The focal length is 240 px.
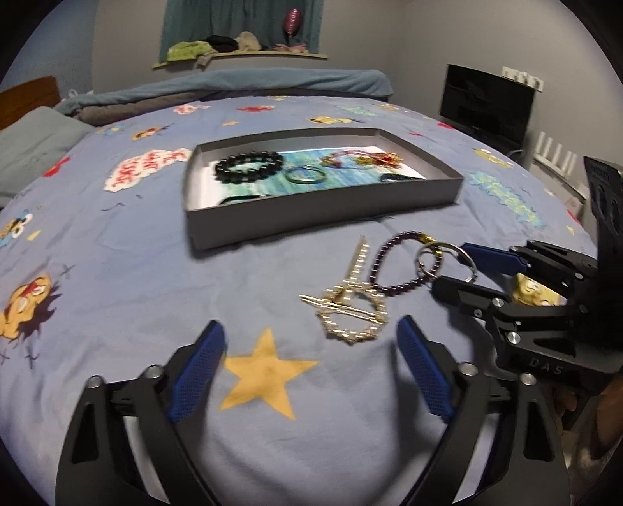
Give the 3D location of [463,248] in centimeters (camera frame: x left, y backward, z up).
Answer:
(-12.2, -16.5, 0.7)

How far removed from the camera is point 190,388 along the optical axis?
6.8 cm

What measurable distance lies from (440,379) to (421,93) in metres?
2.274

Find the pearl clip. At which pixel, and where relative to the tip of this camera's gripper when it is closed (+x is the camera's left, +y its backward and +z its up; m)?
(350, 317), offset (-0.023, -0.004, 0.000)

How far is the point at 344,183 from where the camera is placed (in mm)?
265

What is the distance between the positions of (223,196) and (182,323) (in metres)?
0.149

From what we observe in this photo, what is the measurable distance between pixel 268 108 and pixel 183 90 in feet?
1.761

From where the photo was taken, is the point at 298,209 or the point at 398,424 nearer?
the point at 398,424

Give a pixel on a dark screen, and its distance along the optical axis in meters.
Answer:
[487,105], 0.970 meters

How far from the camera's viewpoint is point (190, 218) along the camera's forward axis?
151 millimetres

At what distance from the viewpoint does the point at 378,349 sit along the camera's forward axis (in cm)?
12.1

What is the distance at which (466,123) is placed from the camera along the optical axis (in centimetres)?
118.6

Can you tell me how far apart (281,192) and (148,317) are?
0.173 m

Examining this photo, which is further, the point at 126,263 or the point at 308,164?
the point at 308,164

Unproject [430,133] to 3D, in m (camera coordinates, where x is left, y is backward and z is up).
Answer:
(-0.338, -0.556, 0.351)

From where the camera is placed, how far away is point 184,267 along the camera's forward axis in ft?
0.526

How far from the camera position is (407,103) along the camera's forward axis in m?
1.767

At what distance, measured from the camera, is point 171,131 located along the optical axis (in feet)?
1.510

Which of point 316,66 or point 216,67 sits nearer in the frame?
point 216,67
